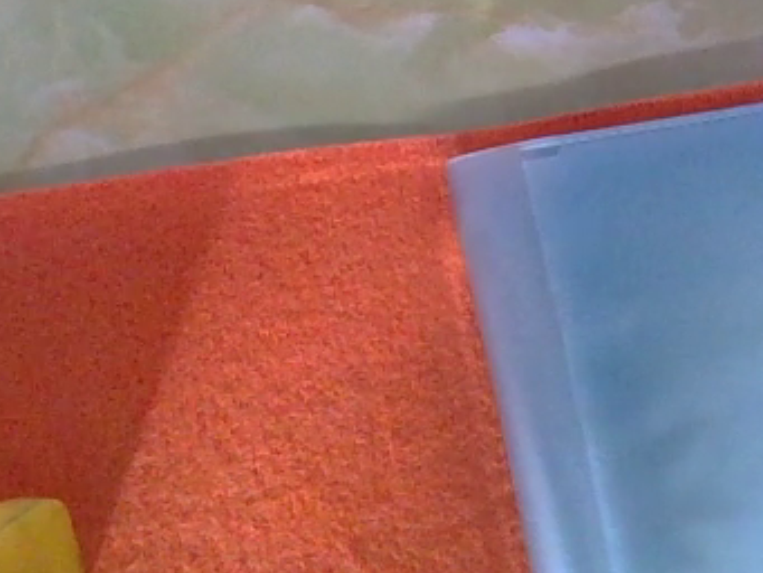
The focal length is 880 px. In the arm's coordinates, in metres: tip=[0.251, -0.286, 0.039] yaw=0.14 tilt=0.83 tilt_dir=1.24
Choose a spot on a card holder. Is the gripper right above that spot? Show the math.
Card holder: at (236, 424)
Where the gripper would land: (435, 477)
Error right in the picture ≈ -0.026 m
Error up in the picture ≈ 0.007 m
Picture right, in the arm's axes = (cos(yaw), sin(yaw)) = (cos(0.14), sin(0.14)) = (0.990, 0.140)
Picture up, in the arm's axes = (-sin(yaw), cos(yaw)) = (-0.140, 0.990)
Move = error right × picture right + error up × picture up = -0.026 × (0.990, 0.140) + 0.007 × (-0.140, 0.990) = (-0.027, 0.003) m
New position = tip + move = (0.251, -0.286) + (-0.027, 0.003) = (0.224, -0.283) m
Distance to move = √((-0.027)² + 0.003²) = 0.027 m
Lined up (within 0.02 m)? 0.027 ≥ 0.02, so no
